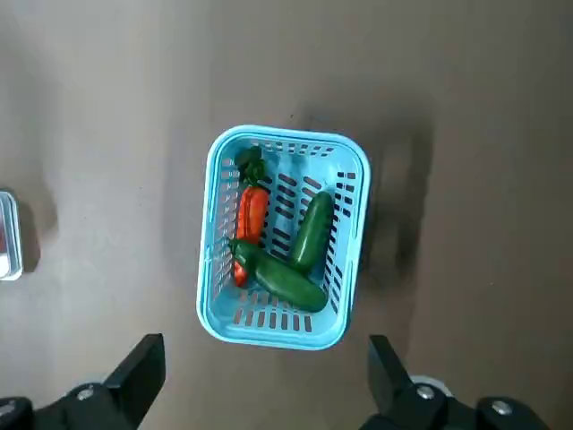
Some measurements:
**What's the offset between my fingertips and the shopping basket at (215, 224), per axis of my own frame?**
left: 8.5 centimeters, up: 1.1 centimeters and forward: 29.0 centimeters

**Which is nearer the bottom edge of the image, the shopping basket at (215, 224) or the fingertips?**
the fingertips

